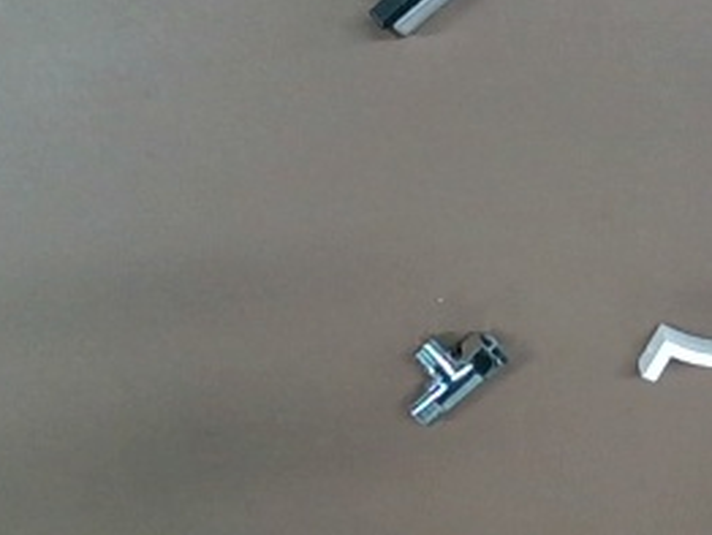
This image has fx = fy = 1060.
1. Quick one: depth of point (x=504, y=528)? Reply in plain English.
Its depth is about 59.3 cm.
2. Point (x=1, y=444) is how far from the camera? Reply in plain English.
Roughly 64.1 cm.
3. Point (x=104, y=93) to point (x=47, y=468), how far? Reply in plain English.
The distance is about 21.6 cm.
4. Point (x=517, y=44): more than 70 cm from the lens or not? Write 1 for yes and 0 for no.
0
5. Is point (x=596, y=452) less than 40 cm from the camera? Write 1 for yes and 0 for no.
0
